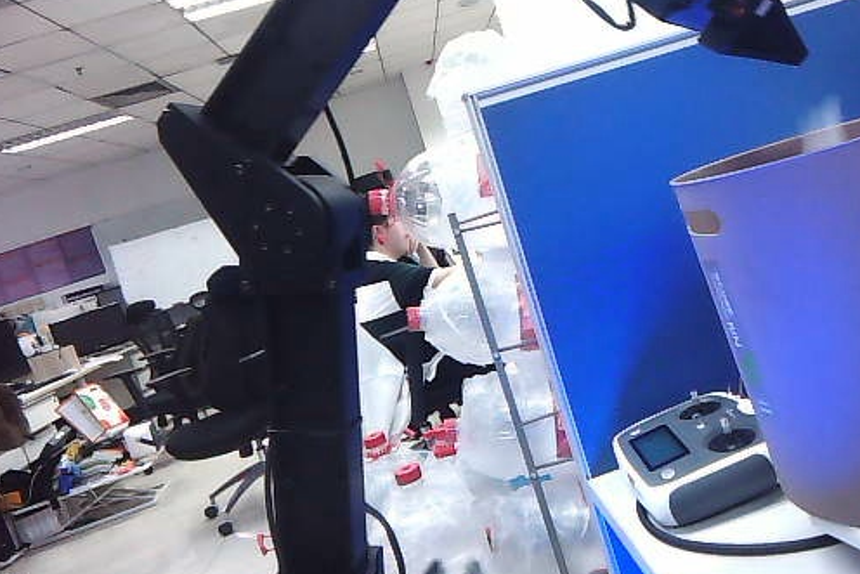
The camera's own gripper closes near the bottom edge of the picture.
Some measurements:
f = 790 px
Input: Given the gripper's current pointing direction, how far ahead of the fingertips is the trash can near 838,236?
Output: I'd say 36.0 centimeters.
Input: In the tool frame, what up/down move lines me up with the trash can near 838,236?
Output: The gripper should go 15.5 centimeters down.
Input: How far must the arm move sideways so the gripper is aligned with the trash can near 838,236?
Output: I'd say 19.1 centimeters right.
